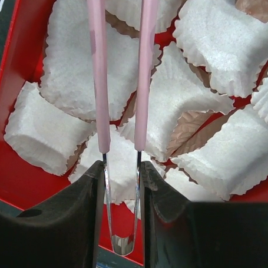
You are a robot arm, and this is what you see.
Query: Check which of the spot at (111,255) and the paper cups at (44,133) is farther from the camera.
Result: Probably the spot at (111,255).
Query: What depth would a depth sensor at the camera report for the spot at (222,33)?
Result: 0.154 m.
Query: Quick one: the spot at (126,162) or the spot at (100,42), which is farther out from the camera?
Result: I think the spot at (126,162).
